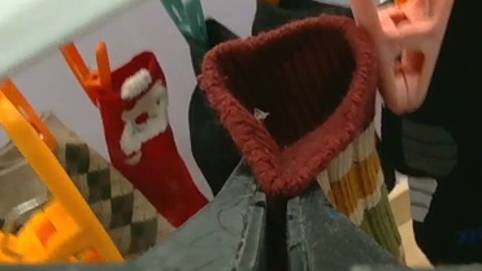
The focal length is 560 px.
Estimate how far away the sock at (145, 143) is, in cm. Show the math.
Physical size ≈ 5.2 cm
Edges: (111, 155), (172, 135)
Size in pixels = √((172 − 111)² + (155 − 135)²) = 64 px
Depth = focal length × physical size ÷ size in pixels = 560 × 5.2 ÷ 64 = 45.5 cm
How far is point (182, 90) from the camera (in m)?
0.631
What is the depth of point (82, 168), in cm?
40.2
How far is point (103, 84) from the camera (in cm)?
40.3
